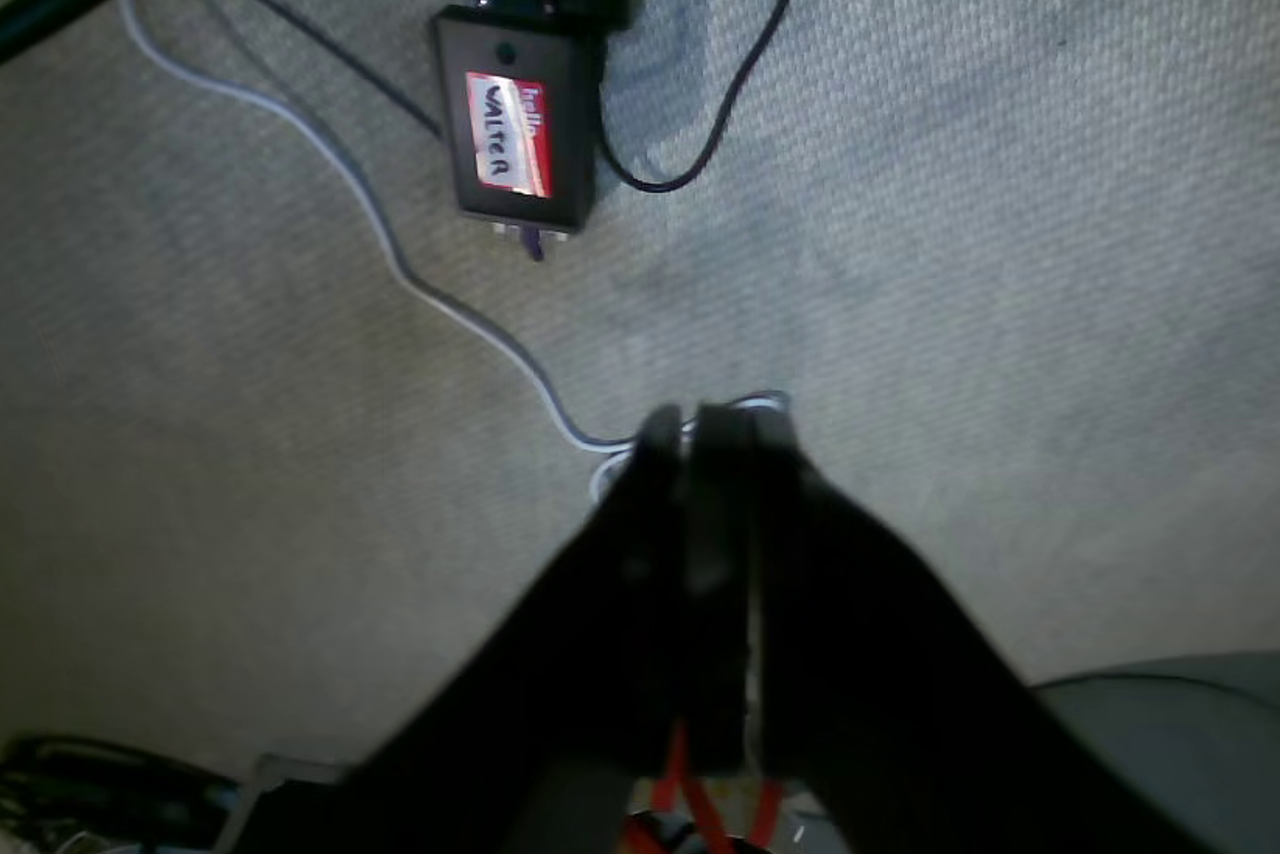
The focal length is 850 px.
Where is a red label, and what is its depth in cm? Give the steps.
Location: (515, 136)
Opposite edges: (472, 139), (550, 130)
Size in the image = √((550 - 472)² + (139 - 130)²) = 79 px
Real size ≈ 5.4 cm
Depth = focal length · real size / size in the image = 850 · 5.4 / 79 = 58.1 cm
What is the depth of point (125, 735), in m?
1.366
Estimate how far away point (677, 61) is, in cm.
60.0
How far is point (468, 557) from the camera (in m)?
0.992
